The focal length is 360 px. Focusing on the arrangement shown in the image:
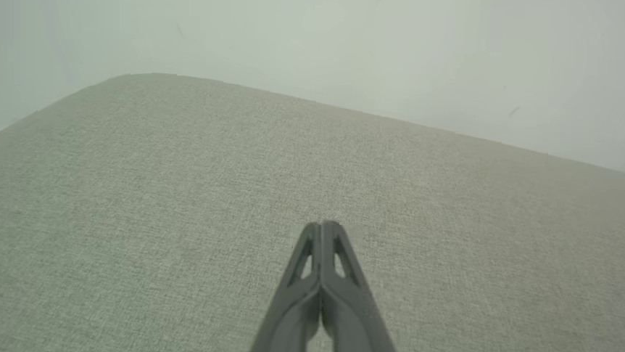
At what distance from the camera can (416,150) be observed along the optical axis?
1.257ft

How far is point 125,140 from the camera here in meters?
0.319

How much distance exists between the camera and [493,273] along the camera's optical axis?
23.7 centimetres

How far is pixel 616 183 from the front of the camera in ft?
1.389

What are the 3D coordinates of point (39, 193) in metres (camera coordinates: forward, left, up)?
(0.249, 0.195, -0.012)

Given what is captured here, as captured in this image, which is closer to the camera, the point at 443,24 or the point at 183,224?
the point at 183,224

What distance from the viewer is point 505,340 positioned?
19.7cm

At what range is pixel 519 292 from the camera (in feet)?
0.748

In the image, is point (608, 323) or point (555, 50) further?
point (555, 50)

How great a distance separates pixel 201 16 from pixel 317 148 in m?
0.420

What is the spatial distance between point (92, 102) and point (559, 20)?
65.6 cm

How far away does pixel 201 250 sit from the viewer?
22.0 centimetres

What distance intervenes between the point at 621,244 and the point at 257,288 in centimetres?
31.8

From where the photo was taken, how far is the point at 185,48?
65.7 centimetres

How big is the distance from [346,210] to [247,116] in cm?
18.3

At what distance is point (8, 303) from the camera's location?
0.175 metres

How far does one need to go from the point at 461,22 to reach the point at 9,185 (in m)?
0.610

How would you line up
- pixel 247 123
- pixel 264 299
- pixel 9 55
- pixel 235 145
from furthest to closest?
pixel 9 55 → pixel 247 123 → pixel 235 145 → pixel 264 299

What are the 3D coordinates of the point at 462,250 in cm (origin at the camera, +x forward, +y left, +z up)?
(25.2, -11.1, -5.4)

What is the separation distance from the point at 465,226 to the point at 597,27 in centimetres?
49.8

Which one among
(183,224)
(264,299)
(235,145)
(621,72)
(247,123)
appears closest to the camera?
(264,299)

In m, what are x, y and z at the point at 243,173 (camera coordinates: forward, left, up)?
(0.291, 0.056, 0.002)

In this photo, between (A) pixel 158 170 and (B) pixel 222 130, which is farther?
(B) pixel 222 130
